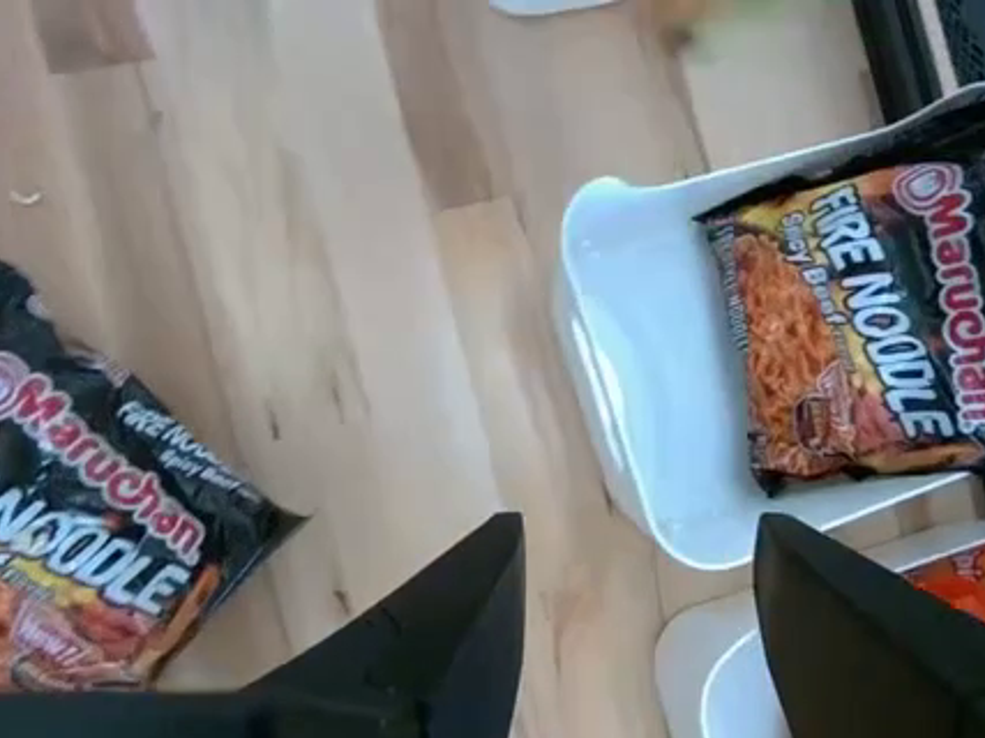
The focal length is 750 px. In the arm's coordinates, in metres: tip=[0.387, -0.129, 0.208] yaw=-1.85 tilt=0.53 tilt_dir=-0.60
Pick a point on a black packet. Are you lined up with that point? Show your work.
Black packet: at (910, 300)
Going straight down, the gripper lands at: (510, 534)
Gap right in the image: about 0.137 m
Gap up in the image: about 0.085 m
Image right, in the arm's axes = (cos(yaw), sin(yaw)) = (cos(-1.85), sin(-1.85)) = (-0.276, -0.961)
Image up, in the arm's axes = (-sin(yaw), cos(yaw)) = (0.961, -0.276)
Move = gap right * image right + gap up * image up = 0.137 * (-0.276, -0.961) + 0.085 * (0.961, -0.276) = (0.044, -0.155) m
Target = tip + move = (0.387, -0.129) + (0.044, -0.155) = (0.431, -0.284) m
Length of the move = sqrt(0.044^2 + (-0.155)^2) = 0.161 m
Lined up (within 0.02 m)? 0.161 >= 0.02, so no
